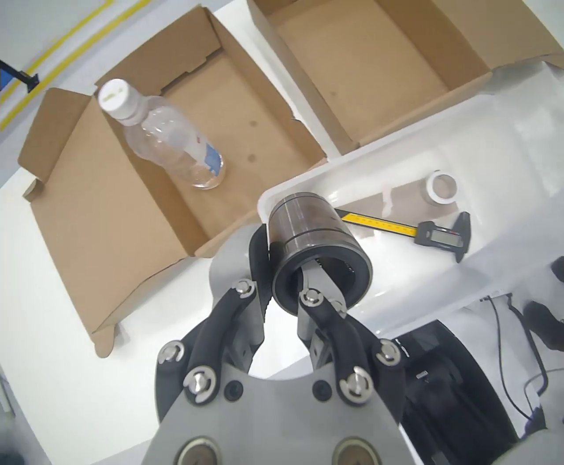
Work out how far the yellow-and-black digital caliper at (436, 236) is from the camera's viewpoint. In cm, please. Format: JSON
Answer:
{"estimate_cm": 28.5}
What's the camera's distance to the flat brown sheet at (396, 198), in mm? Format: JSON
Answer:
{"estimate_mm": 309}
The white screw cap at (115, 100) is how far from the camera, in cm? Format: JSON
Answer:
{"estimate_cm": 16.2}
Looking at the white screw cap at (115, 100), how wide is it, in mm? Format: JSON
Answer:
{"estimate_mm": 32}
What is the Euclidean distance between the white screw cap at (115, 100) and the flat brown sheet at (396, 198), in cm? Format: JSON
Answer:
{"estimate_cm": 34.6}
